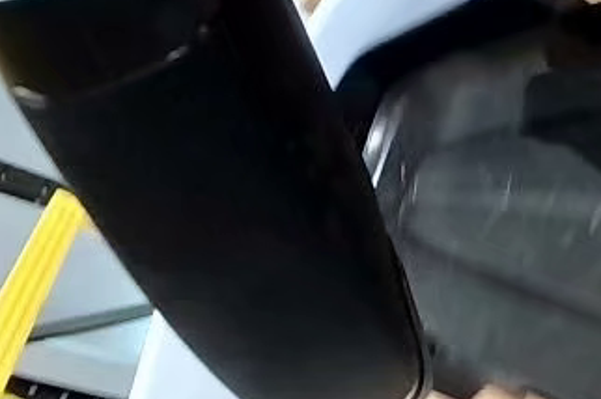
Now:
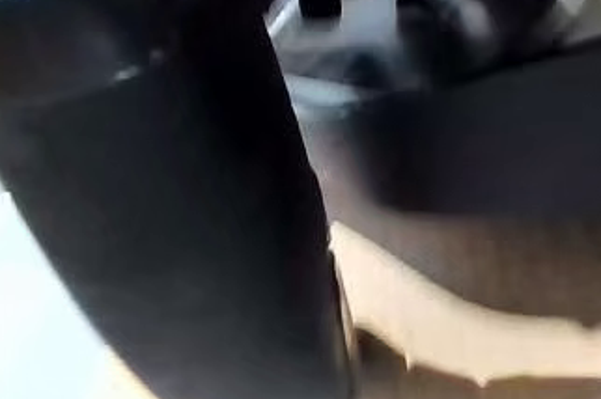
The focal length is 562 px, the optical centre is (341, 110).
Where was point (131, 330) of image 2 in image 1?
on the gripper
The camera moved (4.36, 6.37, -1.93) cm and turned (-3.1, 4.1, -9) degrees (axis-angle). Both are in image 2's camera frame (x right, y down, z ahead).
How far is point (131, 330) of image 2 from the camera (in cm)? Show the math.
In image 1: it moves with the camera, so can't triangulate
Estimated depth ≈ 6.7 cm
